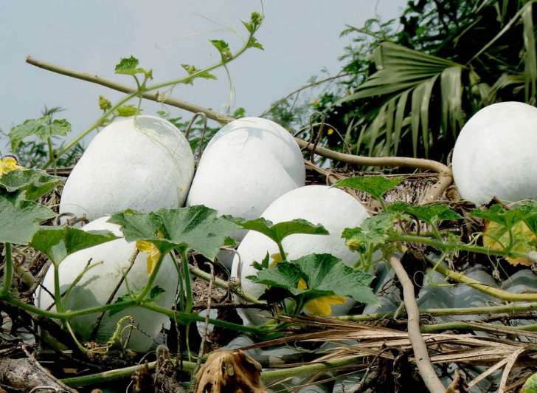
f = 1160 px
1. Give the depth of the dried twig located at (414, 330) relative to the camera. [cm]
The depth is 201.8cm.
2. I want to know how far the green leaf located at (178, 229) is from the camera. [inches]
I'd estimate 77.7in.
